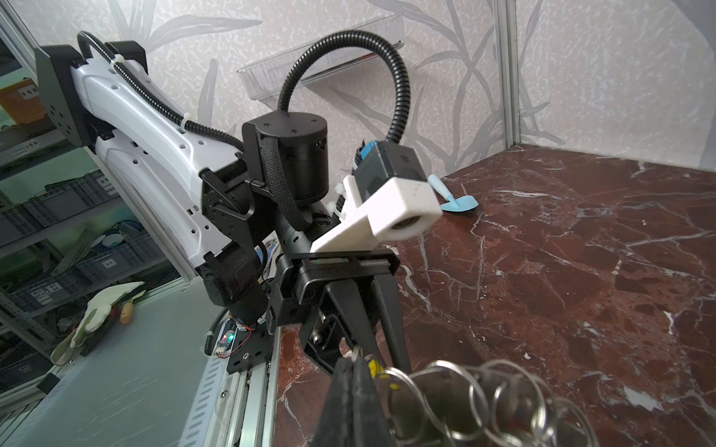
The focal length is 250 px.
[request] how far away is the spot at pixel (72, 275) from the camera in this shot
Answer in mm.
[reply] about 1762 mm
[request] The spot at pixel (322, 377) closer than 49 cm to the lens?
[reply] yes
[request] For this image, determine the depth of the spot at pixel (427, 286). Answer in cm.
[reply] about 39.2 cm
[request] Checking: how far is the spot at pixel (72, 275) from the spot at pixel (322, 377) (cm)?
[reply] about 238.3 cm
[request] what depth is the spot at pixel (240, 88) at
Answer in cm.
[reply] about 60.9 cm
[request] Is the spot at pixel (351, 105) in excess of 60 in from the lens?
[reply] no
